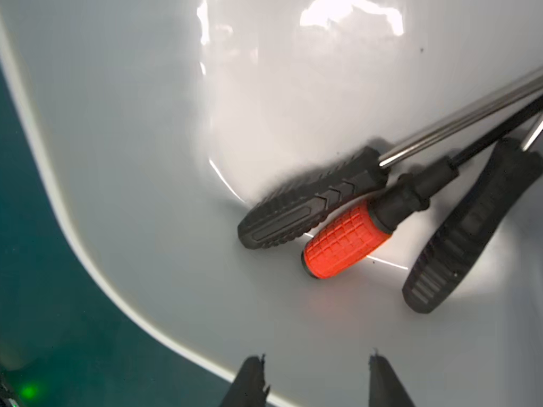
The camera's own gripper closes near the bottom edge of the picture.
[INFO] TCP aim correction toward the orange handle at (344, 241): right 10 mm / up 8 mm
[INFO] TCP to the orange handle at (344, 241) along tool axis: 55 mm
